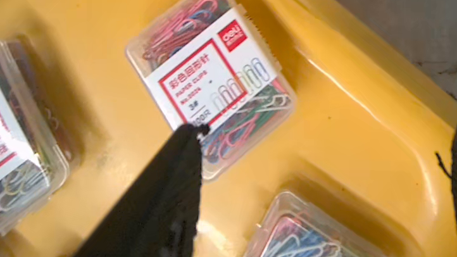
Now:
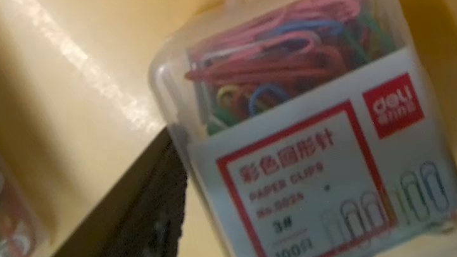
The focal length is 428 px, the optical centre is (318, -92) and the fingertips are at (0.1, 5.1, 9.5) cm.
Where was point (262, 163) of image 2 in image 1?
[179, 77]
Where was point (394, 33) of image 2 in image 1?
[228, 4]
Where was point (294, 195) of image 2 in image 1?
[196, 89]
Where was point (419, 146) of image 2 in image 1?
[248, 51]
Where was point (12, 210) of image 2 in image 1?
[64, 137]
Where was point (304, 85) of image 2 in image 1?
[192, 37]
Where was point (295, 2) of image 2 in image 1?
[187, 5]
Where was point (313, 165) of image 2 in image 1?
[202, 72]
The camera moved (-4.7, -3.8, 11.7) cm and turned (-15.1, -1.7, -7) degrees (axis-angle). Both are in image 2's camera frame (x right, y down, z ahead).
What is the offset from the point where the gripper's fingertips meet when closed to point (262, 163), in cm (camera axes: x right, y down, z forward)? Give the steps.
Same point in image 1: (179, 77)
Lens distortion: small
Corrected for the turn = (179, 77) rotated by (15.1, 1.7, 7) degrees = (189, -60)
Disparity in y = -60 - 163 = -223 px
Pixels from centre = -60 - (-92) = 32 px
Depth = (focal length * move down - pixels from centre * move ahead) / disparity = (428 * (-3.8) - 32 * 11.7) / (-223) = (-1626.4 - 374.4) / (-223) = -2000.8 / (-223) = 9.0 cm
Right of the camera ≈ -1.2 cm
Down from the camera ≈ 5.0 cm
Offset = (right, down, depth) - fingertips = (-1.2, 5.0, 9.0) - (0.1, 5.1, 9.5) = (-1.3, -0.1, -0.5) cm
Between the fingers? yes
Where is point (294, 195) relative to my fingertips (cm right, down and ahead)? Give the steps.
Same point in image 1: (196, 89)
Lens distortion: small
Corrected for the turn = (196, 89) rotated by (15.1, 1.7, 7) degrees = (204, -48)
Disparity in y = -48 - 195 = -243 px
Pixels from centre = -48 - (-92) = 44 px
Depth = (focal length * move down - pixels from centre * move ahead) / disparity = (428 * (-3.8) - 44 * 11.7) / (-243) = (-1626.4 - 514.8) / (-243) = -2141.2 / (-243) = 8.8 cm
Right of the camera ≈ -0.5 cm
Down from the camera ≈ 5.5 cm
Offset = (right, down, depth) - fingertips = (-0.5, 5.5, 8.8) - (0.1, 5.1, 9.5) = (-0.6, 0.4, -0.7) cm
Between the fingers? yes
